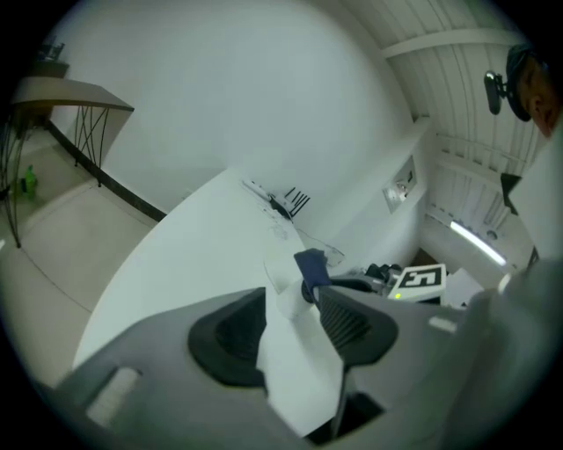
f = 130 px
pixel (339,112) depth from viewpoint - 86.8 centimetres
which nearer pixel (343,116) or pixel (237,223) - Pixel (237,223)
deeper object, pixel (168,229) vs pixel (391,215) - Pixel (391,215)
pixel (368,248) depth value - 156.7 centimetres
